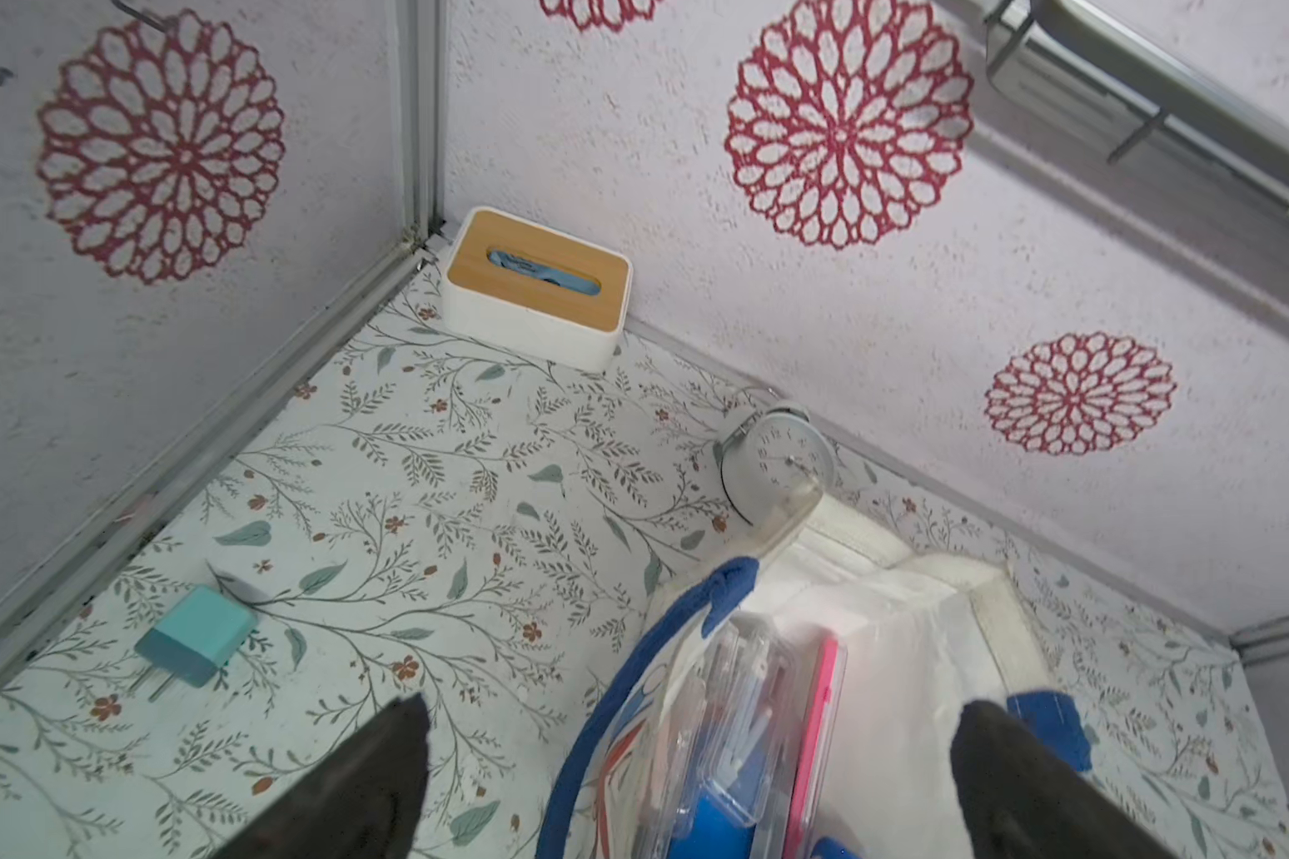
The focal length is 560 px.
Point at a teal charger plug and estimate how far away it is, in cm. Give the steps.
Pixel: (192, 647)
Endpoints: (158, 621), (215, 673)
Apparent size = √((215 - 158)² + (673 - 621)²) = 77 px
Real size ≈ 4.5 cm
Distance from the camera = focal length × real size / apparent size = 560 × 4.5 / 77 = 32.7 cm
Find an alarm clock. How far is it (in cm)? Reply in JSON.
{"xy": [773, 459], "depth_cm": 56.6}
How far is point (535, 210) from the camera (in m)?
0.61
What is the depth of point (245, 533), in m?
0.41
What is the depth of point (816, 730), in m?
0.41
